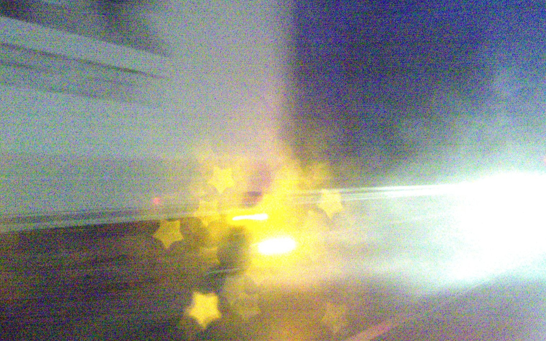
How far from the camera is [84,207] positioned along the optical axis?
2.74 meters

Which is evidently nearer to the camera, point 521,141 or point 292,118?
point 292,118

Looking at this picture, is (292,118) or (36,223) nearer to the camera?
(36,223)

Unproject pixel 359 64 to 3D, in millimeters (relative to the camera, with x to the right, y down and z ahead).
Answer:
(362, -426, 1411)

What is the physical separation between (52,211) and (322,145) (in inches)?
130

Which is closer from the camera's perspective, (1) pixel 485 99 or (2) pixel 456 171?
(2) pixel 456 171

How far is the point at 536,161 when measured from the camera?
71.2m

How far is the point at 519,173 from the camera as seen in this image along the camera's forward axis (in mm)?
61758

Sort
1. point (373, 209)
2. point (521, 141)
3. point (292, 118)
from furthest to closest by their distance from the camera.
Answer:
point (521, 141) → point (292, 118) → point (373, 209)

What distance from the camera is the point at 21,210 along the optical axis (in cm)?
248

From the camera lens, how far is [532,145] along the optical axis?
70.8 meters

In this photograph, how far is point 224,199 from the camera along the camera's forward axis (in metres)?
3.59

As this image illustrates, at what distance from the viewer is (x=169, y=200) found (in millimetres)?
3163

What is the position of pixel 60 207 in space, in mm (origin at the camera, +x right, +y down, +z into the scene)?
(-1603, 272, 2632)

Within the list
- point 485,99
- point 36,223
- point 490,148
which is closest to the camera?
point 36,223

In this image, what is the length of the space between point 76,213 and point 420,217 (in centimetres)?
1082

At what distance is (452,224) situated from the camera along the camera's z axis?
9720mm

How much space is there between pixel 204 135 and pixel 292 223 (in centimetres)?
655

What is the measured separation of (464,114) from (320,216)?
57832 millimetres

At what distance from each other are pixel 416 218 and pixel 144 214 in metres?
10.1

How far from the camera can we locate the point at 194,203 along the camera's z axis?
3337 millimetres

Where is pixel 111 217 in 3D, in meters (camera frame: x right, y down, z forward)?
(-1.32, 0.37, 2.83)

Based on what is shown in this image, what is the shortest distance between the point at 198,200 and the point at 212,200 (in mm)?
155
